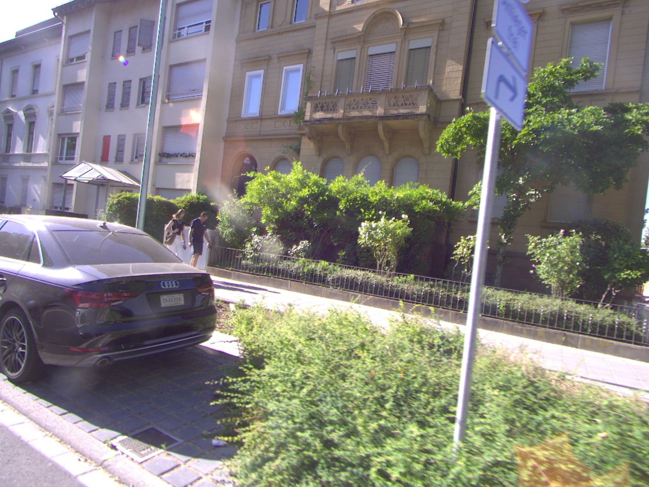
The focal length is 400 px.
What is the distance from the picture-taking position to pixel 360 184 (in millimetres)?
12216

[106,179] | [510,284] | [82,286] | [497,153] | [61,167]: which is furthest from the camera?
[61,167]

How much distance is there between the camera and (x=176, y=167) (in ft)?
59.7

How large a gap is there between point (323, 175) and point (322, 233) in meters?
3.03

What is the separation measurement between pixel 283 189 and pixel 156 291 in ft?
31.3

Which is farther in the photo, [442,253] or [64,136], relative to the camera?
[64,136]

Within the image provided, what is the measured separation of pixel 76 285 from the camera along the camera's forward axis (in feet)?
10.6

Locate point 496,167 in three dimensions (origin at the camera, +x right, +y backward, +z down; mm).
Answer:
(999, -2357, -422)

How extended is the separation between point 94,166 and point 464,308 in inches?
740

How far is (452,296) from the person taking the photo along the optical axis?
8.45 meters

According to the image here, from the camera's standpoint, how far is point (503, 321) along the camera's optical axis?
7960mm

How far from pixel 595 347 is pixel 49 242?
8.18 m

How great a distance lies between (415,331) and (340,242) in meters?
7.20

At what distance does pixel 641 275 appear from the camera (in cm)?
822

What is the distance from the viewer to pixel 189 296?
381cm

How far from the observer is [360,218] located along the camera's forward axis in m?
11.0

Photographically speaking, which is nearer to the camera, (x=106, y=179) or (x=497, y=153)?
(x=497, y=153)

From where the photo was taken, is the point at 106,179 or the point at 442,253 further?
the point at 106,179

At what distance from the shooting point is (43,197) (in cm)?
2592

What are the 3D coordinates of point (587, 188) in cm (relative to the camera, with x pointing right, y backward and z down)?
(553, -855, -110)

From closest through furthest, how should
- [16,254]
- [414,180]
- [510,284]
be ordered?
[16,254] → [510,284] → [414,180]

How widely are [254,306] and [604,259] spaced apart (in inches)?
332

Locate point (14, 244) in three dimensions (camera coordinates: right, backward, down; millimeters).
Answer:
(-3116, -3975, 6)
